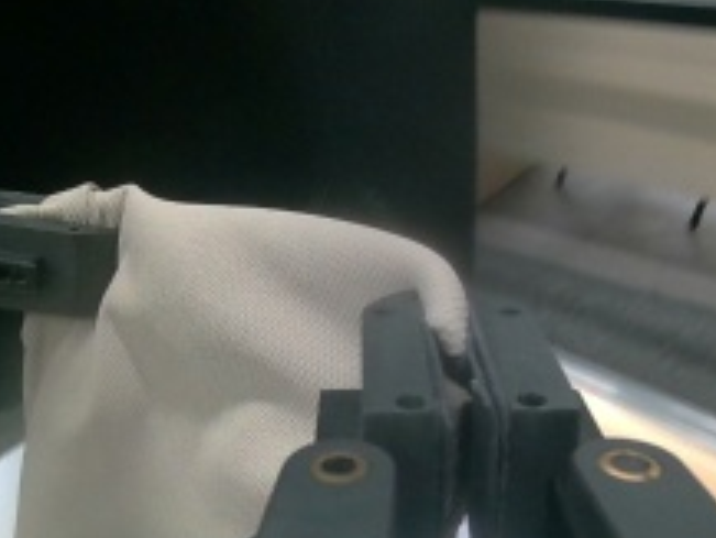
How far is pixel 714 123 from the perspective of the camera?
1.340 m

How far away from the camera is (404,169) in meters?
1.406

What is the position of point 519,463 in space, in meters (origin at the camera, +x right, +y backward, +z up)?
(0.018, -0.076, -0.021)

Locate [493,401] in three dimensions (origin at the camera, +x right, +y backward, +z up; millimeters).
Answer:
(16, -81, -15)

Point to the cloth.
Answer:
(222, 361)

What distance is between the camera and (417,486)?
2.98 inches

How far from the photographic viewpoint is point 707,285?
5.182ft

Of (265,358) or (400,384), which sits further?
(265,358)

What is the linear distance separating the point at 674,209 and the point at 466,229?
0.726 metres

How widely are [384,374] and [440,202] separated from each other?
1357 millimetres

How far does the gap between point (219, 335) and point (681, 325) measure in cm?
153.2

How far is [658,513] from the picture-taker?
6.0 centimetres

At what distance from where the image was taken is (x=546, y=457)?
7.6cm

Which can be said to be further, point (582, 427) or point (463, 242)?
point (463, 242)

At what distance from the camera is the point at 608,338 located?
1503mm

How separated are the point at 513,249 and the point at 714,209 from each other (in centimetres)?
52.2

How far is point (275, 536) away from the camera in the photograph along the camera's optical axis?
59mm
